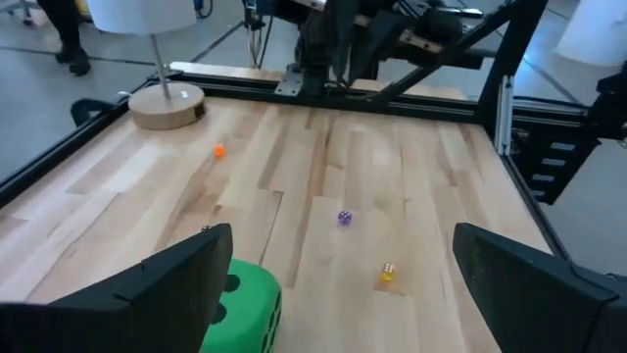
in-plane offset from the tool axis to the bright green die seen at (242, 328) (centimeters):
6 to the left / 13 down
the bright green die seen at (242, 328) approach depth from the fingertips (centimeters):
8
